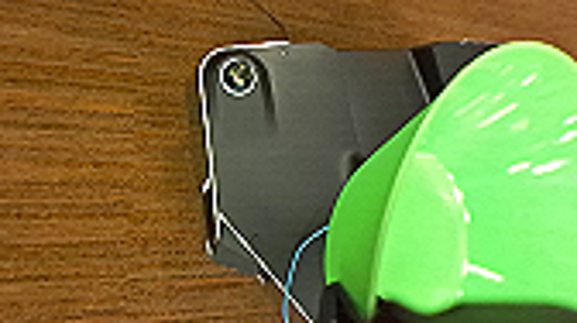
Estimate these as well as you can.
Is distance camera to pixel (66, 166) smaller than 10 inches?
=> No.
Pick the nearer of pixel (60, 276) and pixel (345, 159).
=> pixel (345, 159)
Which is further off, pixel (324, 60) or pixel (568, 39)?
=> pixel (568, 39)
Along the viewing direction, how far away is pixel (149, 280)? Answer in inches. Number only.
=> 26.3
